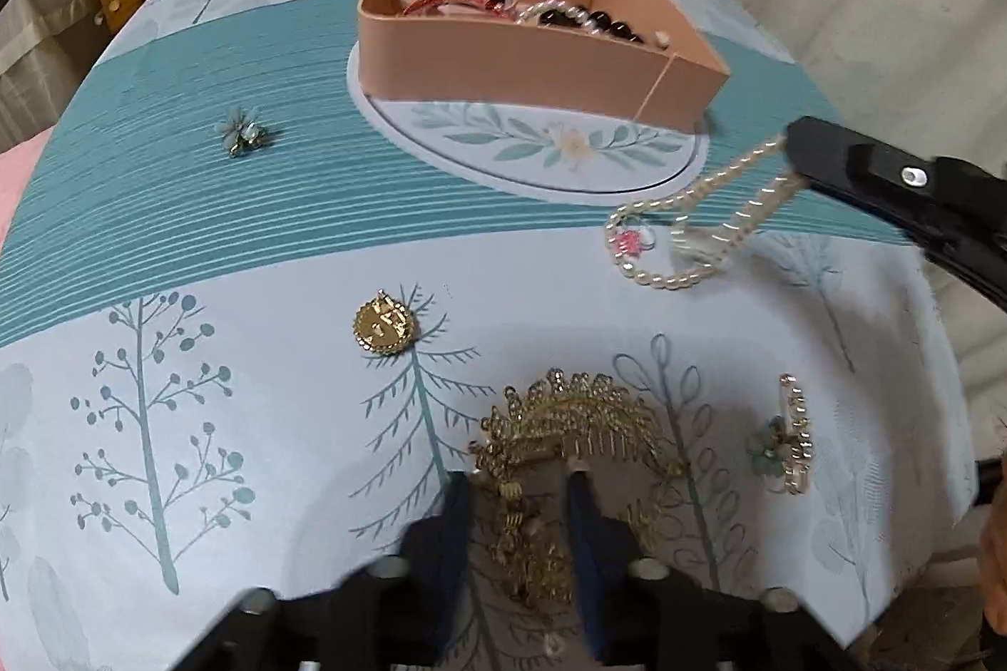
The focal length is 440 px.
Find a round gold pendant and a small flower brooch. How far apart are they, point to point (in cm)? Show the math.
Round gold pendant: at (386, 324), depth ≈ 13.4 cm
Small flower brooch: at (244, 132), depth ≈ 13.8 cm
Difference in the image plane ≈ 11.2 cm
Depth difference = 13.8 − 13.4 = 0.4 cm
Total distance = √(difference in the image plane² + depth difference²) = √(11.2² + 0.4²) = 11.2 cm
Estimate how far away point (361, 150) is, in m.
0.16
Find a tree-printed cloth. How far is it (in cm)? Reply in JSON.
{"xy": [229, 292], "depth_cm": 13.0}
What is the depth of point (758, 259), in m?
0.19
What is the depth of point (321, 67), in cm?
16.9
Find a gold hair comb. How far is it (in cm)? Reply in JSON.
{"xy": [571, 435], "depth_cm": 14.0}
